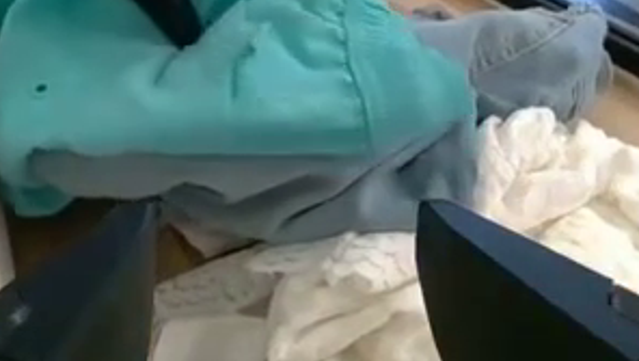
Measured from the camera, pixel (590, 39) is 423mm away.
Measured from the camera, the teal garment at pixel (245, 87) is 312mm away.
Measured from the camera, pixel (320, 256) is 331mm away.
